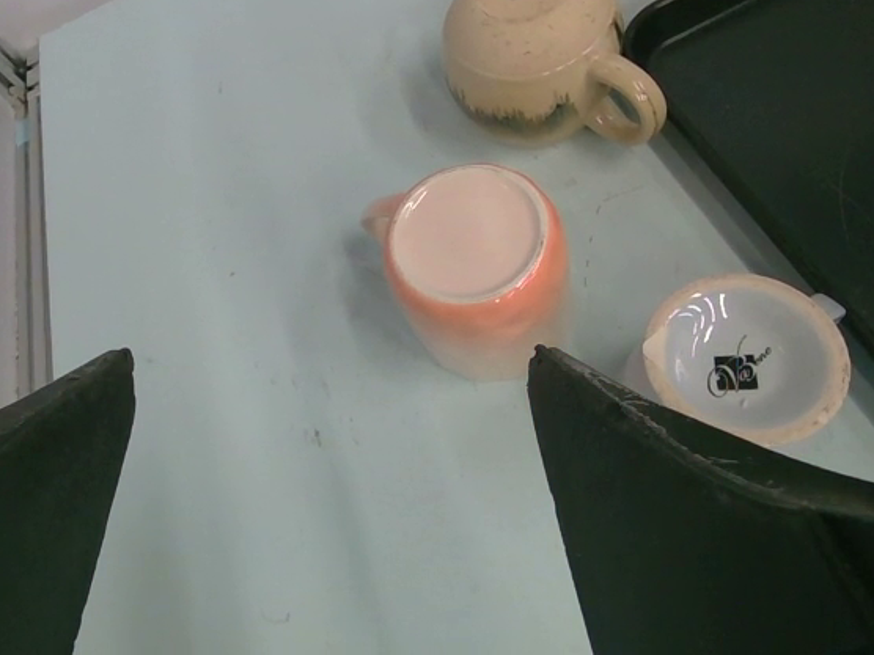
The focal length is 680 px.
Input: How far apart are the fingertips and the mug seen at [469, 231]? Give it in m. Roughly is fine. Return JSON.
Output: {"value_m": 0.17}
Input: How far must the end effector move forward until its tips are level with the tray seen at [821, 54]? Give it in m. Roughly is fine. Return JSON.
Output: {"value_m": 0.26}
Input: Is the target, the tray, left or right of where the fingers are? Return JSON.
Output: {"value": "right"}
